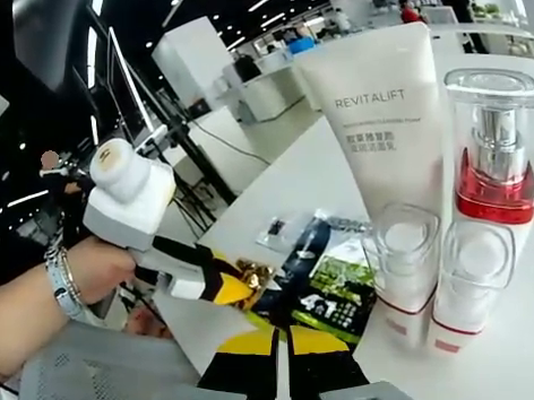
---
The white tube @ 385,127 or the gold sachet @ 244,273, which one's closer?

white tube

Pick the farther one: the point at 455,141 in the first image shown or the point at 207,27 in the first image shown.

point at 207,27 in the first image shown

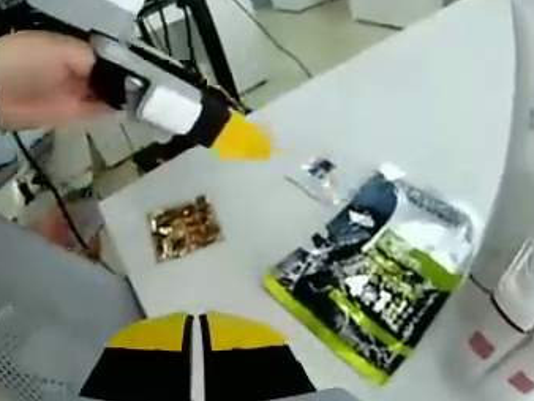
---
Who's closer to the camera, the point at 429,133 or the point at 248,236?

point at 248,236

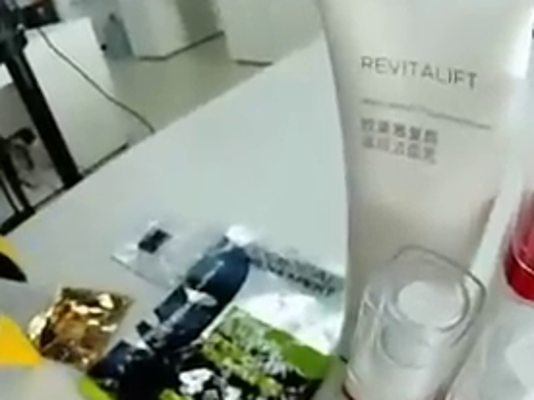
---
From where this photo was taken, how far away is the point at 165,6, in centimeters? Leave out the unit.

319.6

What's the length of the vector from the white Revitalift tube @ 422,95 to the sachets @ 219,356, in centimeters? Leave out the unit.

17.3

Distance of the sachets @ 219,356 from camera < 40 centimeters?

yes

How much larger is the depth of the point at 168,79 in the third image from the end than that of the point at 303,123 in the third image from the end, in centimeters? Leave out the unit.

107.7

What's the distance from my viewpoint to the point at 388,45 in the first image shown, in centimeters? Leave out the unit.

6.6

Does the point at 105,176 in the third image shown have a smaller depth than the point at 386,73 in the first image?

no

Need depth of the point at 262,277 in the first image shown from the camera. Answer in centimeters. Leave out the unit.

26.3

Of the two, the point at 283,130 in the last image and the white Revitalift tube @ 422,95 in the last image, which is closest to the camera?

white Revitalift tube @ 422,95 in the last image

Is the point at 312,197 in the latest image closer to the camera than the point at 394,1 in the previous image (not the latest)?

yes

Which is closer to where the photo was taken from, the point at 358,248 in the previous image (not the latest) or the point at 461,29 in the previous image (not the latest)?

point at 358,248 in the previous image (not the latest)

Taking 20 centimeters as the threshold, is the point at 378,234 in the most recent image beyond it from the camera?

no

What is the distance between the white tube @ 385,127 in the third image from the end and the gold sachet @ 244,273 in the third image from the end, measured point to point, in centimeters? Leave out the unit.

23.7

